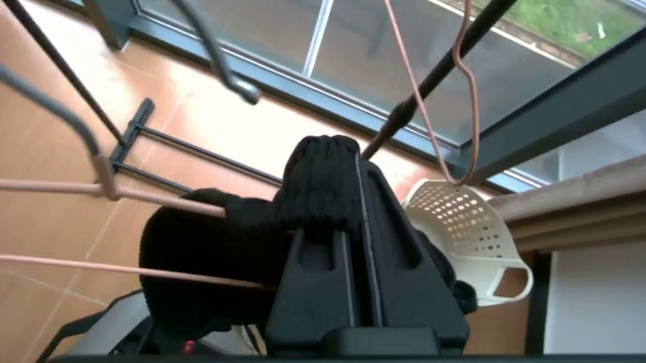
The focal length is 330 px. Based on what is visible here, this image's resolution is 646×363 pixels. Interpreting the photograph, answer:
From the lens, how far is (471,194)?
1.095 m

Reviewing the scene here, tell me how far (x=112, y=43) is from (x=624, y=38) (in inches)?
64.73

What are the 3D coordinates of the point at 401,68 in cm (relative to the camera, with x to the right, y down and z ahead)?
(29.3, -40.8, 116.7)

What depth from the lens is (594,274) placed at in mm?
1155

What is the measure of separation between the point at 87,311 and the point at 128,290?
0.126 metres

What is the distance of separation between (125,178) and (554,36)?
1.412m

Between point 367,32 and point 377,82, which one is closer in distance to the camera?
point 367,32

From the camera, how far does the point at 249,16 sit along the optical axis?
1.173m

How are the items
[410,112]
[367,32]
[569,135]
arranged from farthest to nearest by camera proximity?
[367,32] → [569,135] → [410,112]

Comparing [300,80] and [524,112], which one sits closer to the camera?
[524,112]

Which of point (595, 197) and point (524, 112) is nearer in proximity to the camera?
point (595, 197)

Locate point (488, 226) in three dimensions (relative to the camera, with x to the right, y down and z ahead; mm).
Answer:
(577, 155, 1109)

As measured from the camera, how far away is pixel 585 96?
85.8cm

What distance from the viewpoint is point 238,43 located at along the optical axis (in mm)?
1330

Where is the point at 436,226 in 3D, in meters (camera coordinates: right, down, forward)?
(0.471, 0.183, 1.310)

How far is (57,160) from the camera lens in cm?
112.2

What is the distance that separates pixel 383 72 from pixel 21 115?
130.8 centimetres

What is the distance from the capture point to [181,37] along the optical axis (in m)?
1.314

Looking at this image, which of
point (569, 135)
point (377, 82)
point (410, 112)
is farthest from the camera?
point (377, 82)

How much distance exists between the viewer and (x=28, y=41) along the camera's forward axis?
3.992ft

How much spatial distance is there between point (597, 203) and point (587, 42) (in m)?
0.450

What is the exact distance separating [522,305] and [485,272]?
18.10 inches

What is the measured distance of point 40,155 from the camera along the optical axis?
3.657 feet
